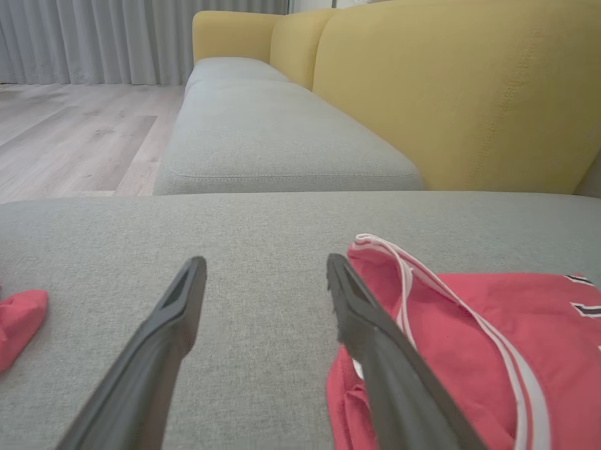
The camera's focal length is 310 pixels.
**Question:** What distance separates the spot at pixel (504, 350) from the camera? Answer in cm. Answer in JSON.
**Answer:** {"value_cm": 17.7}

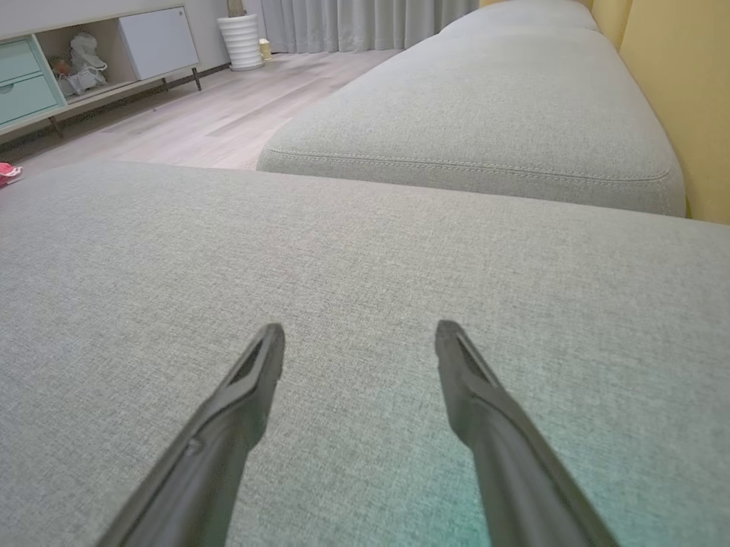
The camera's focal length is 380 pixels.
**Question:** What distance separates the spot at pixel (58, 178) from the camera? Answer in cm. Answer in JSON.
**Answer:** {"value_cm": 41.6}

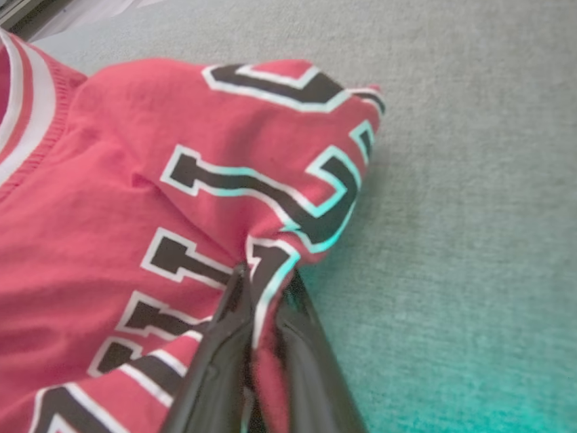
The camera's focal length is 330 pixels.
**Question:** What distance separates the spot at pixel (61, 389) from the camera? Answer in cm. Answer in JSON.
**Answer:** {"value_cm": 7.0}

